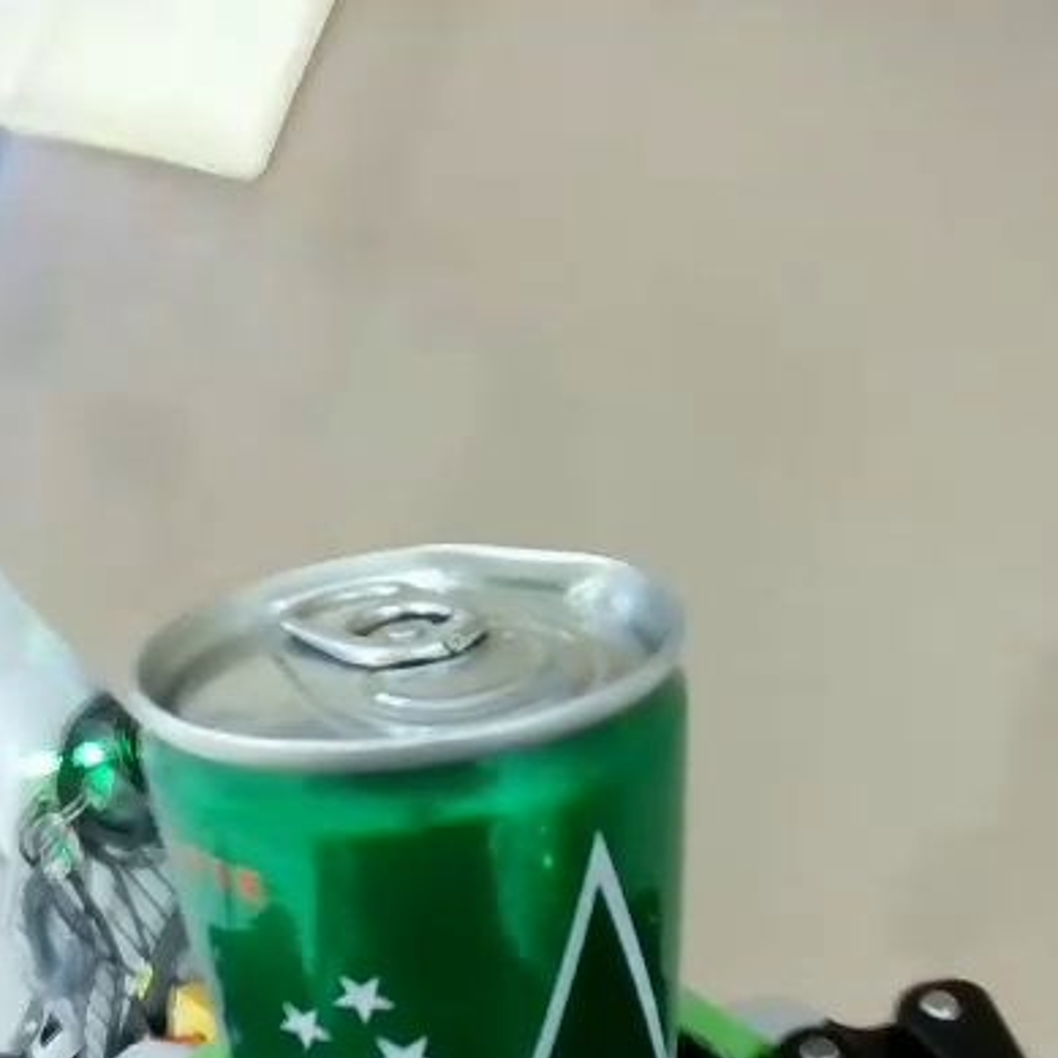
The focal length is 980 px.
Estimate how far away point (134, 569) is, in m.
0.593
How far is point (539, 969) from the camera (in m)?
0.090
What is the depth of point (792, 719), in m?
0.346
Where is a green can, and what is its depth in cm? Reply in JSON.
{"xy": [412, 754], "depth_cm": 8.2}
